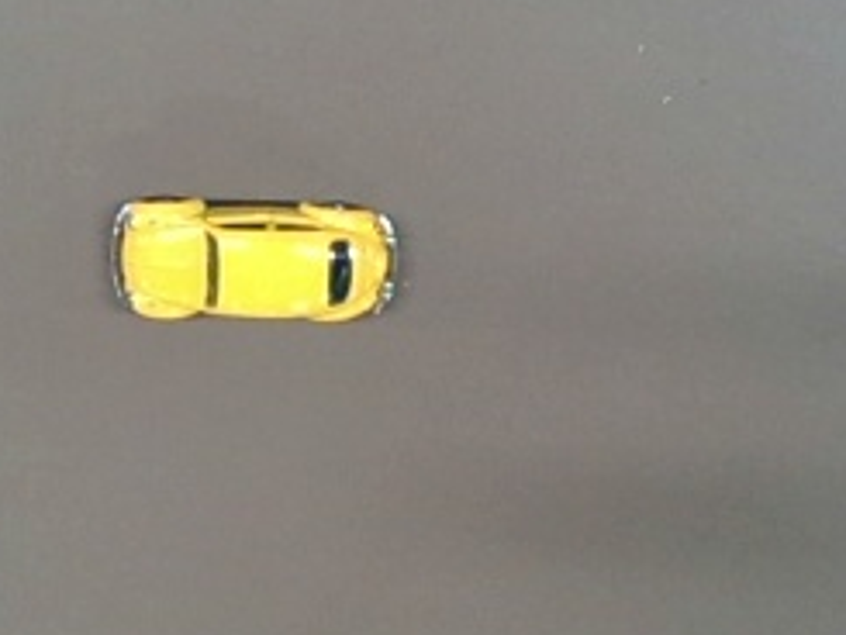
* **the yellow beetle car near (x=243, y=260)_width (centimetres):** 4.6
